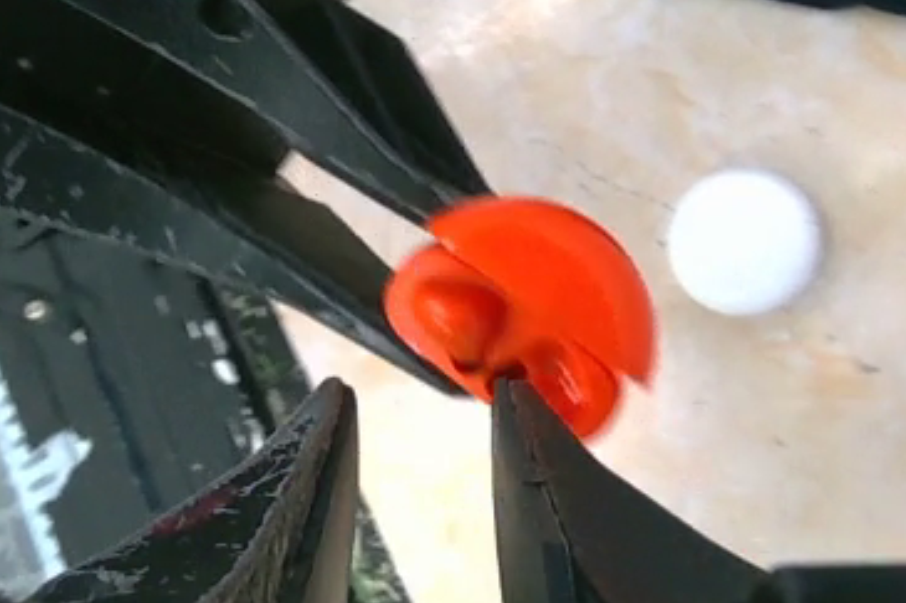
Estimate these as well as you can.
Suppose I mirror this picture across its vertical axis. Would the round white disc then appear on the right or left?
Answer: left
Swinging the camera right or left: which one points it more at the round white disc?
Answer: right
